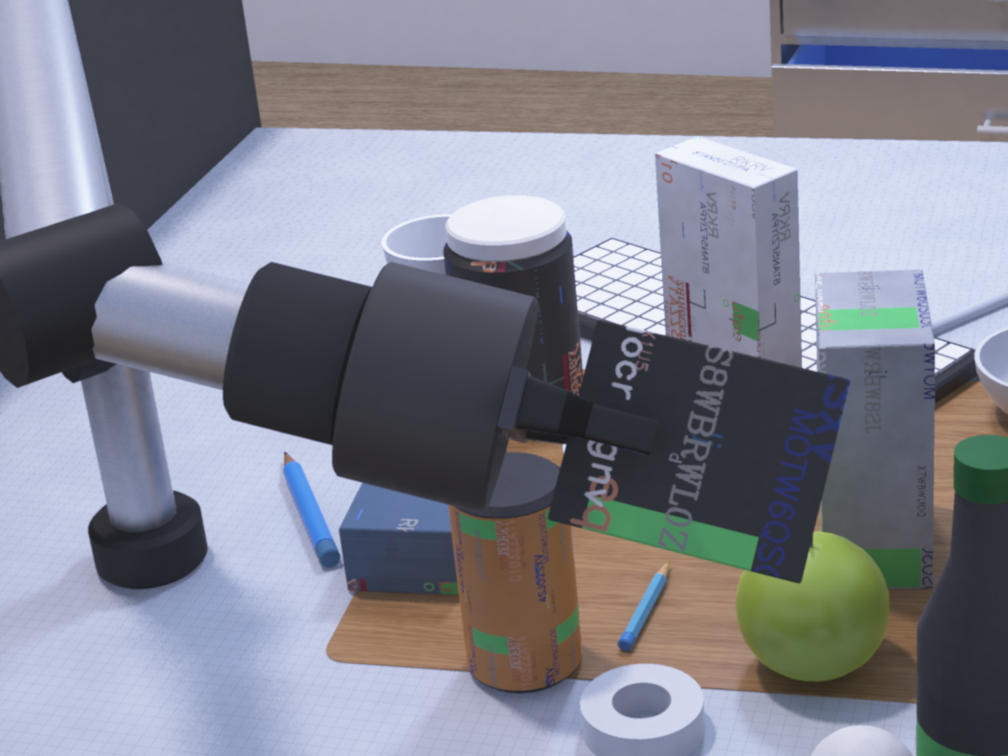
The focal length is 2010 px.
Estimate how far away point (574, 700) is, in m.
1.11
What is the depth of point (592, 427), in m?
0.71
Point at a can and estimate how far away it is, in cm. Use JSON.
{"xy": [517, 582], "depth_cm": 108.3}
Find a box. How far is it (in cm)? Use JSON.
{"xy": [881, 418], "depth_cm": 112.7}
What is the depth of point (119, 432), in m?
1.22
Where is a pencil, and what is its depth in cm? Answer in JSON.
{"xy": [643, 609], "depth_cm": 117.0}
